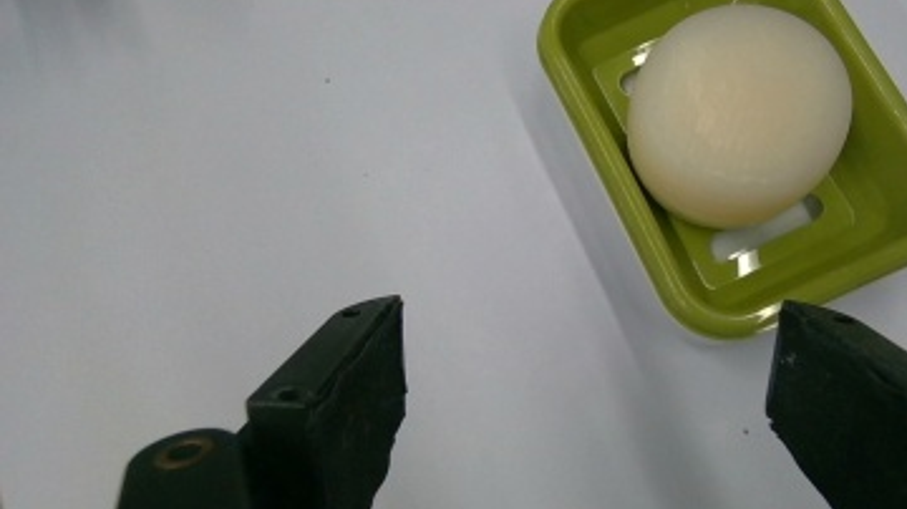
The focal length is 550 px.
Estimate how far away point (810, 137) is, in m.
0.153
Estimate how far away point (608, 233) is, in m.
0.200
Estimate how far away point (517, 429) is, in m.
0.192
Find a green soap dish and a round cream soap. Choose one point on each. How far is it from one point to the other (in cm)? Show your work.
Green soap dish: at (903, 177), depth: about 16.8 cm
Round cream soap: at (736, 117), depth: about 15.6 cm
Offset across the image: about 5.8 cm
Depth offset = 16.8 - 15.6 = 1.2 cm
Distance = sqrt(offset across the image^2 + depth offset^2) = sqrt(5.8^2 + 1.2^2) = 5.9 cm
